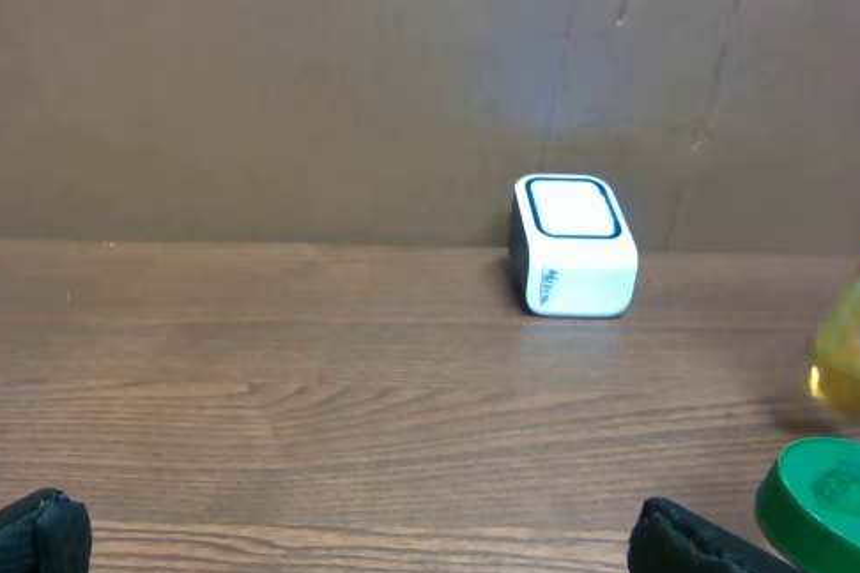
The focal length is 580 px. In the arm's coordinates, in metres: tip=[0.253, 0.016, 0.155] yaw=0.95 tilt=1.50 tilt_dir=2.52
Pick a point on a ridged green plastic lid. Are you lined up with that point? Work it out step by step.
Ridged green plastic lid: pixel (836, 497)
Going straight down, the gripper lands: below the picture
Error right in the picture: about 0.183 m
Error up in the picture: about 0.086 m
Picture right, in the arm's axes = (cos(yaw), sin(yaw)) = (cos(0.95), sin(0.95)) = (0.582, 0.813)
Picture up, in the arm's axes = (-sin(yaw), cos(yaw)) = (-0.813, 0.582)
Move = error right * picture right + error up * picture up = 0.183 * (0.582, 0.813) + 0.086 * (-0.813, 0.582) = (0.037, 0.199) m
New position = tip + move = (0.253, 0.016) + (0.037, 0.199) = (0.290, 0.215) m
Distance to move = sqrt(0.037^2 + 0.199^2) = 0.202 m
Lined up (within 0.02 m)? 0.202 >= 0.02, so no
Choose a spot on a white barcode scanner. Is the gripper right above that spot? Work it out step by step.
White barcode scanner: pixel (572, 248)
Going straight down, the gripper lands: below the picture
Error right in the picture: about 0.182 m
Error up in the picture: about 0.373 m
Picture right, in the arm's axes = (cos(yaw), sin(yaw)) = (cos(0.95), sin(0.95)) = (0.582, 0.813)
Picture up, in the arm's axes = (-sin(yaw), cos(yaw)) = (-0.813, 0.582)
Move = error right * picture right + error up * picture up = 0.182 * (0.582, 0.813) + 0.373 * (-0.813, 0.582) = (-0.197, 0.365) m
New position = tip + move = (0.253, 0.016) + (-0.197, 0.365) = (0.056, 0.381) m
Distance to move = sqrt((-0.197)^2 + 0.365^2) = 0.415 m
Lined up (within 0.02 m)? 0.415 >= 0.02, so no
